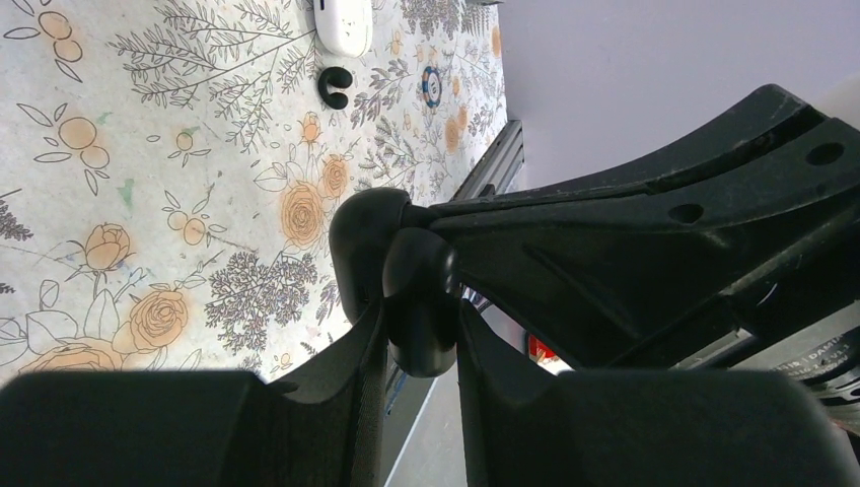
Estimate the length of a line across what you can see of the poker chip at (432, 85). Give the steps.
Physical size ≈ 3.8 cm
Endpoints: (432, 67), (432, 107)
Size in pixels = 107 − 67 = 40 px
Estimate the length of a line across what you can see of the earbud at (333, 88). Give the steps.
Physical size ≈ 2.6 cm
Endpoints: (330, 107), (337, 67)
Size in pixels = √((337 − 330)² + (107 − 67)²) = 41 px
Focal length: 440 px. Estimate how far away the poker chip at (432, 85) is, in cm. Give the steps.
Depth = focal length × physical size / size in pixels = 440 × 3.8 / 40 = 41.8 cm
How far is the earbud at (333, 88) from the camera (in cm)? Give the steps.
Depth = focal length × physical size / size in pixels = 440 × 2.6 / 41 = 27.9 cm
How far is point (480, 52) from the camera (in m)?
0.559
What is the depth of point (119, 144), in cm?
17.4
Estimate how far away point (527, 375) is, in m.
0.080
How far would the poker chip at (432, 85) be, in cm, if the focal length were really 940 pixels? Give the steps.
Depth = focal length × physical size / size in pixels = 940 × 3.8 / 40 = 89.3 cm
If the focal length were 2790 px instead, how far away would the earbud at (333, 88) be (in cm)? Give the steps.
Depth = focal length × physical size / size in pixels = 2790 × 2.6 / 41 = 176.9 cm
